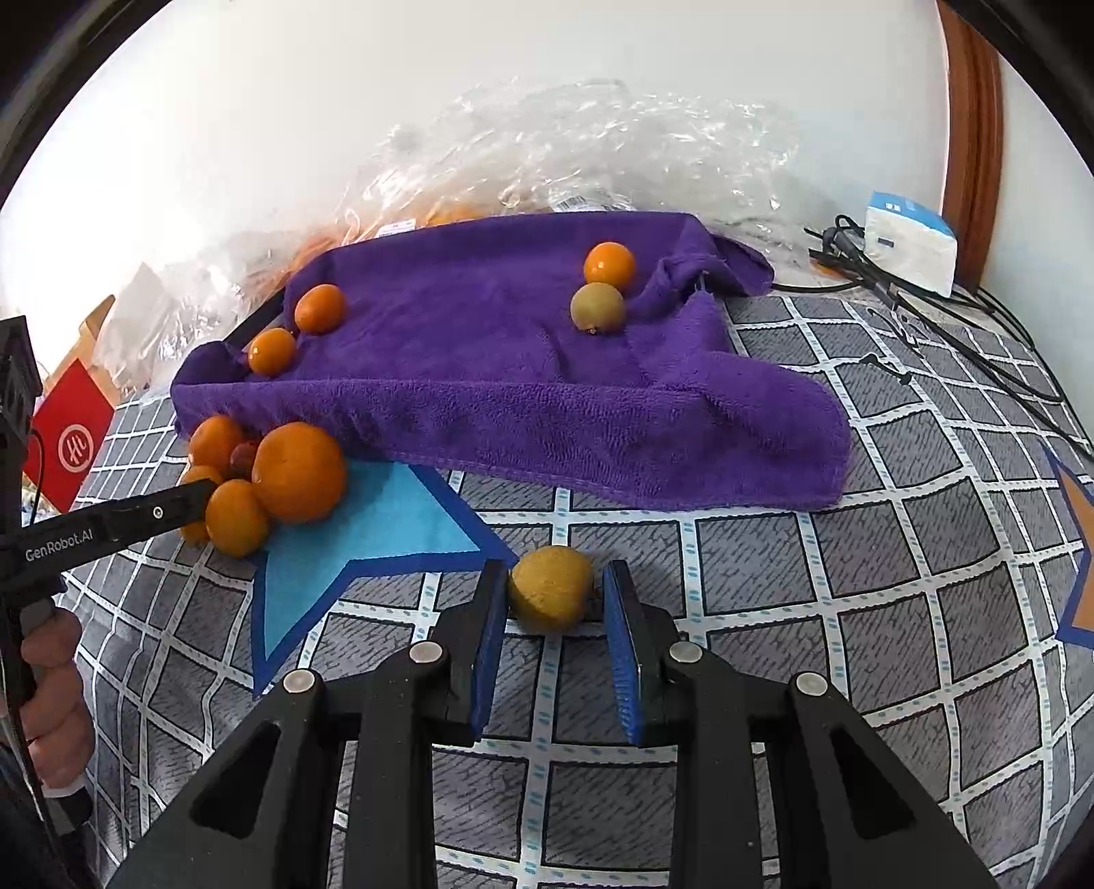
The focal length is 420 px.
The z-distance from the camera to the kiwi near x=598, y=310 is 19.0 centimeters.
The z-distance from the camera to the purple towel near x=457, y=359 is 20.7 centimeters.
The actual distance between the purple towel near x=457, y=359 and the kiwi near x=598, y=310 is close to 7.5 centimeters.
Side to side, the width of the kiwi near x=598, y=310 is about 2.6 centimeters.
